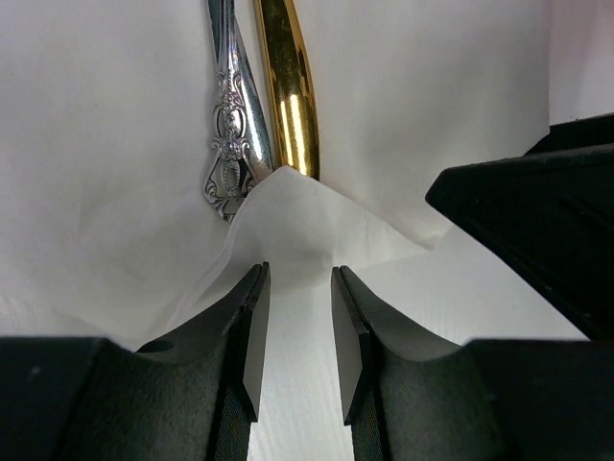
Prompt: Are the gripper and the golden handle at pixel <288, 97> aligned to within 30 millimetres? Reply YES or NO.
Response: NO

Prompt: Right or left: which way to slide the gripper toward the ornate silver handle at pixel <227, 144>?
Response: Left, judging by the image.

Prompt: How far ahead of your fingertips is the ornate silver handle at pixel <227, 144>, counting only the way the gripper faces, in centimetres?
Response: The ornate silver handle at pixel <227, 144>: 3.1 centimetres.

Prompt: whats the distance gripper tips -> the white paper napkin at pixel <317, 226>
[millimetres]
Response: Looks like 23 millimetres.

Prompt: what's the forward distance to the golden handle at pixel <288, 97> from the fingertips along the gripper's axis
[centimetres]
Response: The golden handle at pixel <288, 97> is 4.5 centimetres ahead.

